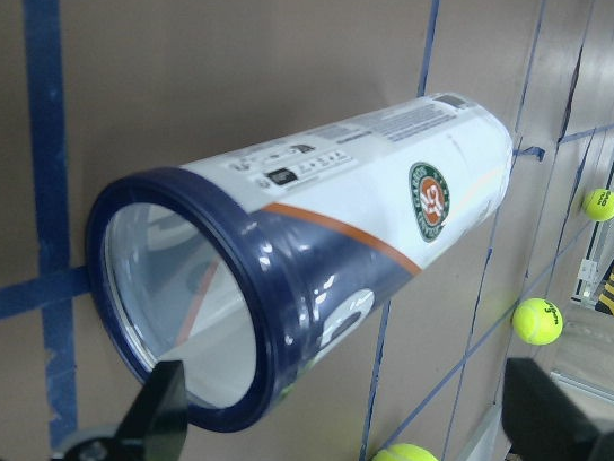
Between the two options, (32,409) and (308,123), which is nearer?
(32,409)

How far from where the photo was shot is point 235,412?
0.471ft

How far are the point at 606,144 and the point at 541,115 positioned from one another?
2.084ft

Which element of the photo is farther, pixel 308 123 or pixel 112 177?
pixel 308 123

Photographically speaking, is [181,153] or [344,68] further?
[344,68]

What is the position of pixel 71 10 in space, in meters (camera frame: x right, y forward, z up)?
(-0.064, 0.143, 0.059)

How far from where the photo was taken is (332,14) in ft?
0.775

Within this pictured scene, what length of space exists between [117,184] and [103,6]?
0.171 ft

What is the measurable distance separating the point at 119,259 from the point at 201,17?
85 millimetres

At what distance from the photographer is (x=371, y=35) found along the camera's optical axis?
0.877ft

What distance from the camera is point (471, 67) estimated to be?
38.8 cm

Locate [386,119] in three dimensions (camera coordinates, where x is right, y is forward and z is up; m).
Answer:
(0.032, 0.215, 0.045)

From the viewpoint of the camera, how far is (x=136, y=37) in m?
0.160

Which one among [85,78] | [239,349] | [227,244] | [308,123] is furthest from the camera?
[308,123]

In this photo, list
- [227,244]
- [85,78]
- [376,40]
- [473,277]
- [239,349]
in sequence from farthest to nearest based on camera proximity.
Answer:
[473,277] → [376,40] → [239,349] → [85,78] → [227,244]

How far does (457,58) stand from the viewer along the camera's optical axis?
36.4 cm

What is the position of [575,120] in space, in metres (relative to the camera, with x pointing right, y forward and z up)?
(0.388, 0.764, 0.159)

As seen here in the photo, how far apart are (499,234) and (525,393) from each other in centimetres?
49.0

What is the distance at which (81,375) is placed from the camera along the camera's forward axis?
176mm

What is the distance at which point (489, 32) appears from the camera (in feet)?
1.309

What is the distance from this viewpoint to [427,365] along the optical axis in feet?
1.642

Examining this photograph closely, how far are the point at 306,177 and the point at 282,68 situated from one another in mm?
82

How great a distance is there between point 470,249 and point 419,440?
0.207m
